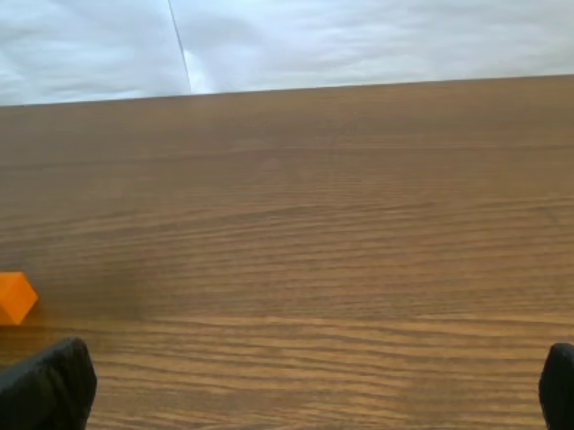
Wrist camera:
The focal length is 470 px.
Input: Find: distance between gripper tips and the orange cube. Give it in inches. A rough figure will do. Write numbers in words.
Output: twelve inches
